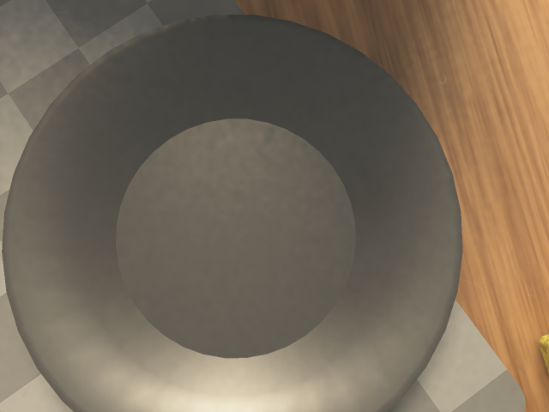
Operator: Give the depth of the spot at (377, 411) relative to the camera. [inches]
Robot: About 7.4 inches.
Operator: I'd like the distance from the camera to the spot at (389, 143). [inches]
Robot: About 8.1 inches.
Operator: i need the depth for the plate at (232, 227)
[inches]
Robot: About 8.4 inches.
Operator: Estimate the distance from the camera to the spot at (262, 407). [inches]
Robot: About 7.7 inches.
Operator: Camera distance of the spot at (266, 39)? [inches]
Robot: About 8.2 inches.
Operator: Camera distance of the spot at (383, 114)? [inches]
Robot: About 8.1 inches.
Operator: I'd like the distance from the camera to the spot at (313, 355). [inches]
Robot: About 8.0 inches.
